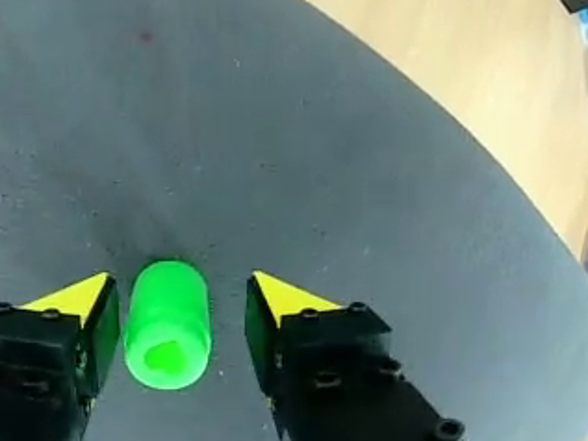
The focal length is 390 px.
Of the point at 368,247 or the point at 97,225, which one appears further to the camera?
the point at 368,247

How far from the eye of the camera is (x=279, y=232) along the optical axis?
0.153 meters

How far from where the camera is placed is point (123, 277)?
0.140 m

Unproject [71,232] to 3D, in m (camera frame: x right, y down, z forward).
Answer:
(-0.083, 0.007, 0.132)

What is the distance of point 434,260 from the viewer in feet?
0.578

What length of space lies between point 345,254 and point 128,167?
3.66 inches

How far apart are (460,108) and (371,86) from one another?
3.413ft

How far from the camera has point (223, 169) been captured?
0.471ft

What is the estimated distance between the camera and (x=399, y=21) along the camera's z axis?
0.948 meters

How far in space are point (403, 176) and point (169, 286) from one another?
10.4 centimetres

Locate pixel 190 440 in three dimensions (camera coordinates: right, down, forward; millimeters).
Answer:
(-40, 105, 159)

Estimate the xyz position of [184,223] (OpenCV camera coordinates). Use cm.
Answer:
(-4.0, 0.1, 14.3)

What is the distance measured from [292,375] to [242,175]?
0.085 m

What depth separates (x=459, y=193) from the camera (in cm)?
17.5

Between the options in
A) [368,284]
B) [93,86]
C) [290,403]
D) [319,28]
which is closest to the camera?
[290,403]

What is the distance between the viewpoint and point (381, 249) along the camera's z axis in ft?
0.547

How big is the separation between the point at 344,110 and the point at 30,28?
131 mm

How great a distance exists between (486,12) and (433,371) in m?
1.224

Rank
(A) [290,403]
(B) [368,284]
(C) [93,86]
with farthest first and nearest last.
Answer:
(B) [368,284] → (C) [93,86] → (A) [290,403]

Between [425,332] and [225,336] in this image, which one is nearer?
[225,336]

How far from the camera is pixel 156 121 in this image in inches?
5.28

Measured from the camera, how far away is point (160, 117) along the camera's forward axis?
134 mm
